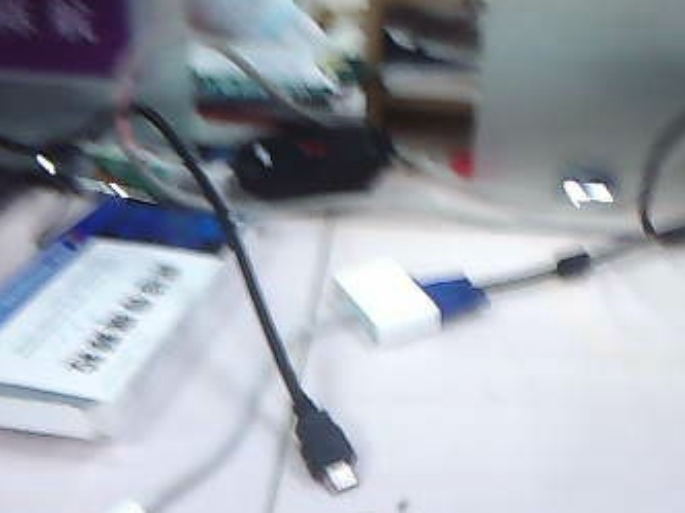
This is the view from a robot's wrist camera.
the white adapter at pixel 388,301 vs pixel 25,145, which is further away Pixel 25,145 sits farther back.
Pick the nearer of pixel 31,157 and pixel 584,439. That's pixel 584,439.
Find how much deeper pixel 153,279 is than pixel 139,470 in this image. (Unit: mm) By about 96 millimeters.
